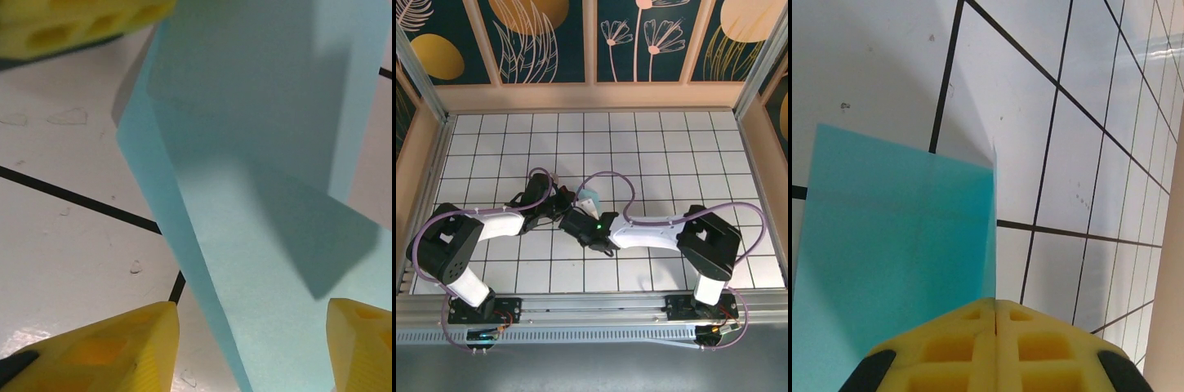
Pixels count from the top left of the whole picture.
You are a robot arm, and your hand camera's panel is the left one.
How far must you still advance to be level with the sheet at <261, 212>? 4.8 cm more.
